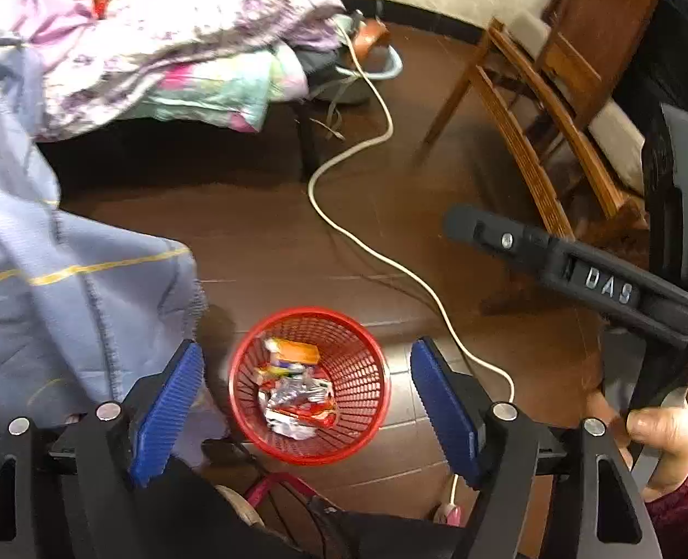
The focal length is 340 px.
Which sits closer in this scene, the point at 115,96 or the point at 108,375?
the point at 108,375

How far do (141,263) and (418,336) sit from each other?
21.37 inches

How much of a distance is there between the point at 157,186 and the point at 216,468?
58.6cm

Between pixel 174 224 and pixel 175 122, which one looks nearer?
pixel 174 224

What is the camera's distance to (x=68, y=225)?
6.04 inches

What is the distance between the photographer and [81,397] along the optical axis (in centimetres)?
22.1

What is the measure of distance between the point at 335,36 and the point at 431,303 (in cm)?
55.5

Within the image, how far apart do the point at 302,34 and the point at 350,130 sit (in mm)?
427

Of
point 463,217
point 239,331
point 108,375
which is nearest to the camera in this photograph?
point 463,217

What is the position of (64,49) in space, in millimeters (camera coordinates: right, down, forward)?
(-446, -370, 308)

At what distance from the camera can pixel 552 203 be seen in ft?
1.685

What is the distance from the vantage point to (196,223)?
2.098 feet

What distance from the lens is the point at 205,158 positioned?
0.704 meters

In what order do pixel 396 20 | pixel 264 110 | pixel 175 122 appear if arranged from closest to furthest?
pixel 264 110 < pixel 175 122 < pixel 396 20

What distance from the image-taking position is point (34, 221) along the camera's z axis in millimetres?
120

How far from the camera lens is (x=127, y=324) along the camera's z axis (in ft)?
0.654

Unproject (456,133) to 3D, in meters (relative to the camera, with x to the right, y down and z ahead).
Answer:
(0.372, -0.461, 0.980)

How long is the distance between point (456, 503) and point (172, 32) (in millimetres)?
960

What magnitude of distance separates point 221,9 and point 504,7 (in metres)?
1.652

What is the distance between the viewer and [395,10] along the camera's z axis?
1194mm

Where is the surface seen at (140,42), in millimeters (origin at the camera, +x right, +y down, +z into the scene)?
(-290, -347, 338)

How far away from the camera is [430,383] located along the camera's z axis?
102mm

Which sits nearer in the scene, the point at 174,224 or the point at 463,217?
the point at 463,217
